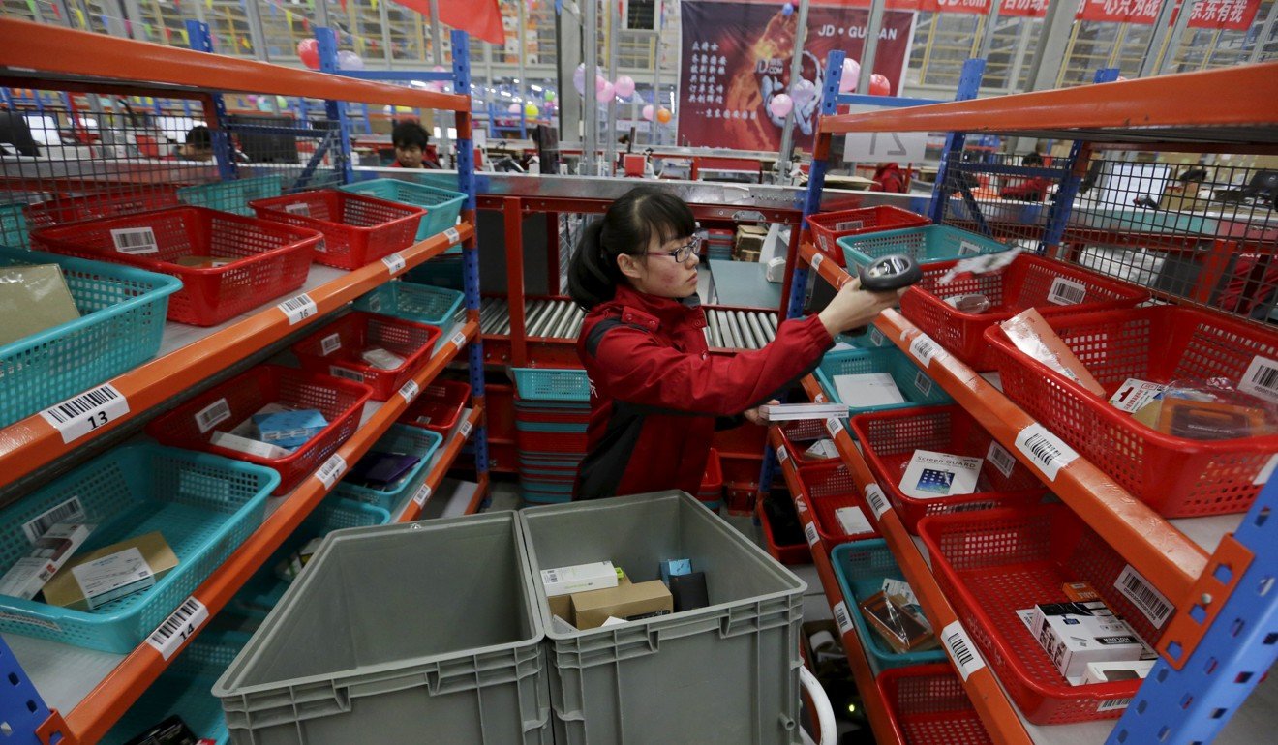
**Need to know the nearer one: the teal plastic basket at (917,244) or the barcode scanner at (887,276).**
the barcode scanner

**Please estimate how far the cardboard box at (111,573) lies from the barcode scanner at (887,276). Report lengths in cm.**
around 112.4 cm

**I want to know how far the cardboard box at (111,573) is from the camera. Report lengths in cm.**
around 92.0 cm

